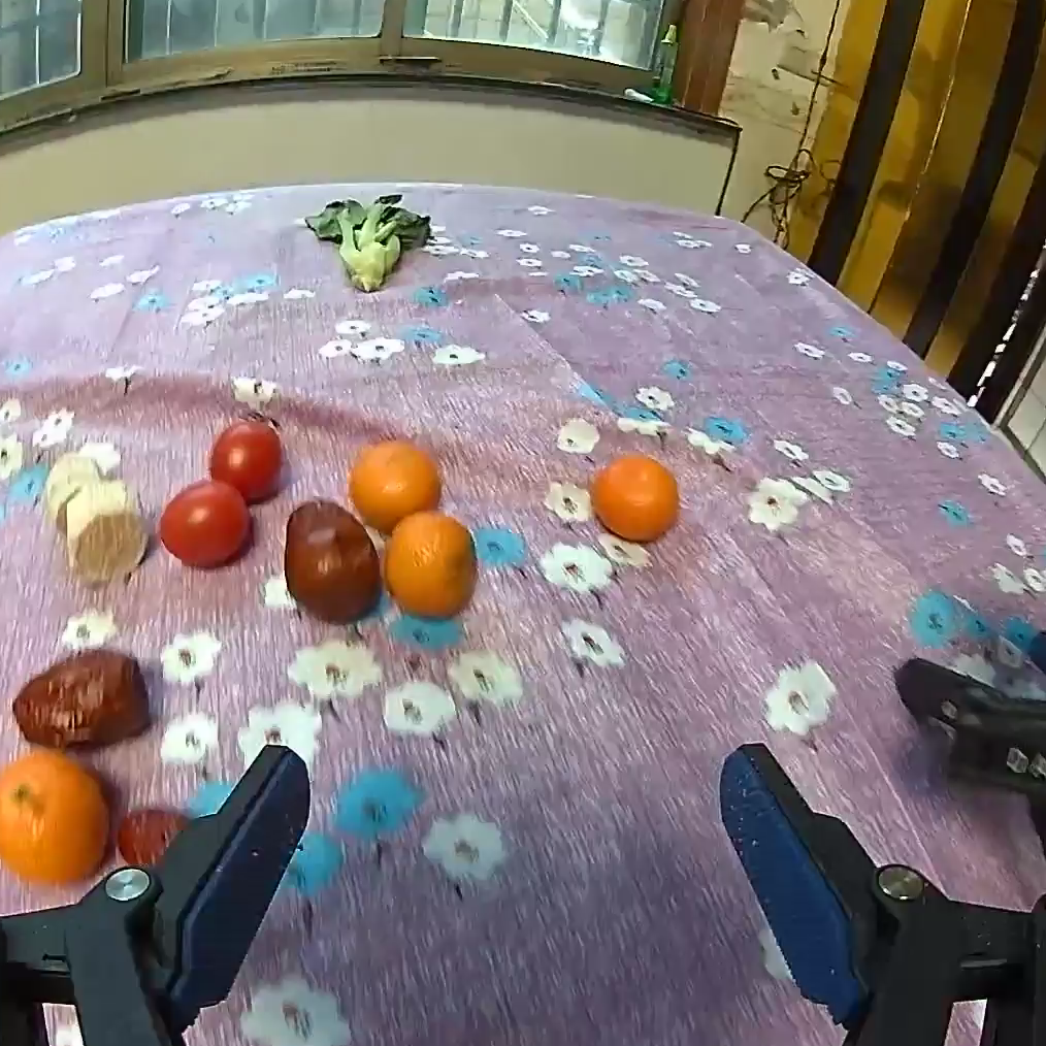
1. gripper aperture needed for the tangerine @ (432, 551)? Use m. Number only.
0.029
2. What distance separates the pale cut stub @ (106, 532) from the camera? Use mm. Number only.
188
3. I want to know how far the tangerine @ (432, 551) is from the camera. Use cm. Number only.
19.2
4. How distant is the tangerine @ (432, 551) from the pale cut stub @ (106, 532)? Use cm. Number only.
11.6
